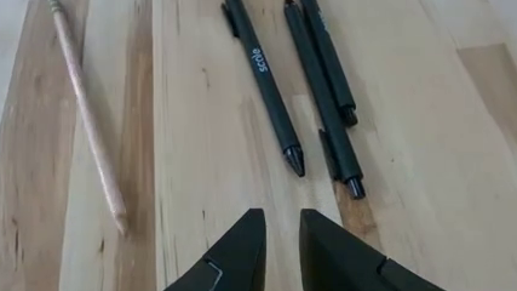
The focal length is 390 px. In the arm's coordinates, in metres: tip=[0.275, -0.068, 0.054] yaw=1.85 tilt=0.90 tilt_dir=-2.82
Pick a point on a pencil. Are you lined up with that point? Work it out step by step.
Pencil: at (87, 109)
Where the gripper would land if it went straight down: (285, 286)
Error right in the picture ≈ -0.106 m
Error up in the picture ≈ 0.097 m
Picture right, in the arm's axes = (cos(yaw), sin(yaw)) = (cos(1.85), sin(1.85)) = (-0.276, 0.961)
Picture up, in the arm's axes = (-sin(yaw), cos(yaw)) = (-0.961, -0.276)
Move = error right * picture right + error up * picture up = -0.106 * (-0.276, 0.961) + 0.097 * (-0.961, -0.276) = (-0.064, -0.129) m
Target = tip + move = (0.275, -0.068) + (-0.064, -0.129) = (0.211, -0.197) m
Length of the move = sqrt((-0.064)^2 + (-0.129)^2) = 0.144 m
Lined up (within 0.02 m)? 0.144 >= 0.02, so no
